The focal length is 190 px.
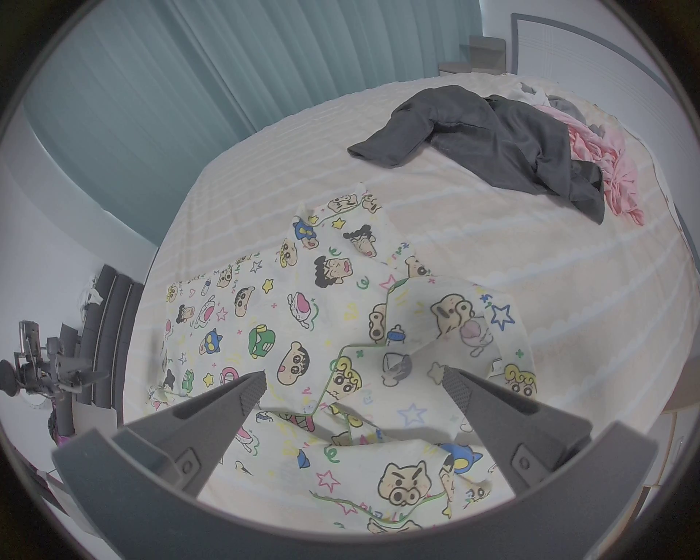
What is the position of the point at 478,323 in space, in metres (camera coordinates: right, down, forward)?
(0.135, 0.045, 0.170)

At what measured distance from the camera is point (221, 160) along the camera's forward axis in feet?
2.565

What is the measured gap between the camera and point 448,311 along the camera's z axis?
16.3cm

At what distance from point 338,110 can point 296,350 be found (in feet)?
2.777

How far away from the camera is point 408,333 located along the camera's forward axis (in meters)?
0.179

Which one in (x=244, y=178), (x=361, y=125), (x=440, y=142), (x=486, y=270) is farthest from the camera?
(x=244, y=178)

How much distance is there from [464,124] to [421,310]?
0.340m

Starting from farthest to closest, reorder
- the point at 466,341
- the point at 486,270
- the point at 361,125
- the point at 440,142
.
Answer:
the point at 361,125 → the point at 440,142 → the point at 486,270 → the point at 466,341

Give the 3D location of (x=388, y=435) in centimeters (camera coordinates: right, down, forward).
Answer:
(4.0, 15.8, 15.6)

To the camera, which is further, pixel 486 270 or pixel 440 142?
pixel 440 142

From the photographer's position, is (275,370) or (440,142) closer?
(275,370)

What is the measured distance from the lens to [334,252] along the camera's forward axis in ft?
0.829

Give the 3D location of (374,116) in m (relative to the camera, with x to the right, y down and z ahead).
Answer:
(0.080, -0.508, 0.470)

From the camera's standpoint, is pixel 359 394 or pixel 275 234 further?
pixel 275 234

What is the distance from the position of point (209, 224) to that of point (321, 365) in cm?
52.0

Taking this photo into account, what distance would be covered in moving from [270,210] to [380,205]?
0.796 feet

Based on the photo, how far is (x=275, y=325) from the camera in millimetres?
243

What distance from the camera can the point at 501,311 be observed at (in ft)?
0.499

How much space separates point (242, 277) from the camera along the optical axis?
30.5cm

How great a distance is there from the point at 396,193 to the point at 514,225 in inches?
7.39

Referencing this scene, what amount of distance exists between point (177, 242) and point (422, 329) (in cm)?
75.7

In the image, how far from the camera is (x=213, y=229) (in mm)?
431

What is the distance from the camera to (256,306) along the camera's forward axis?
0.876 feet
